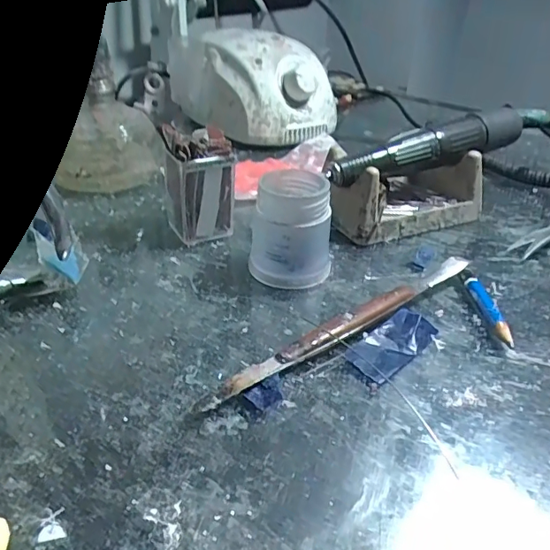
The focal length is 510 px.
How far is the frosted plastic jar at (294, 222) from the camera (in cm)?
26.9
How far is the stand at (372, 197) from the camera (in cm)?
33.2
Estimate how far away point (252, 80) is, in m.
0.42
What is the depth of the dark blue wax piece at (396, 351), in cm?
22.8
